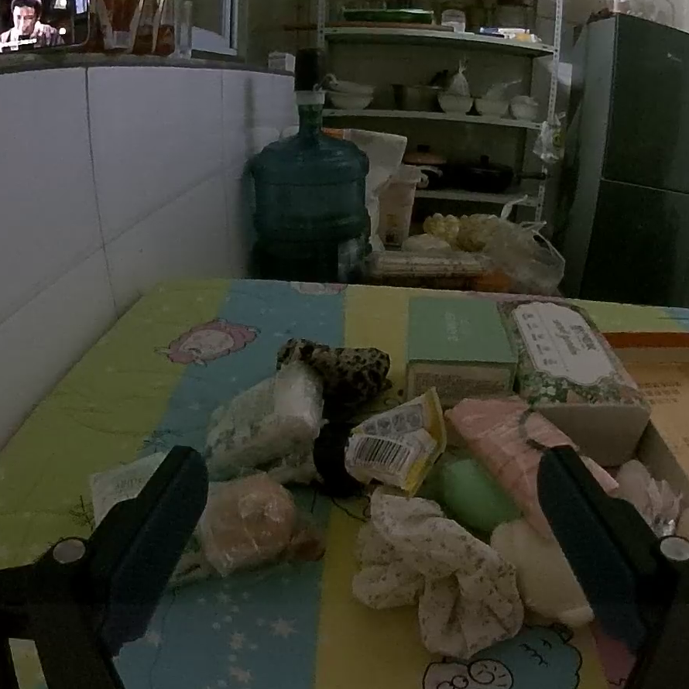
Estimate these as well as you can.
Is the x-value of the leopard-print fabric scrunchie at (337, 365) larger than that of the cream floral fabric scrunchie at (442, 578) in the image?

No

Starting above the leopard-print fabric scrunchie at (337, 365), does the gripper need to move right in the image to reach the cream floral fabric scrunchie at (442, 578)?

Yes

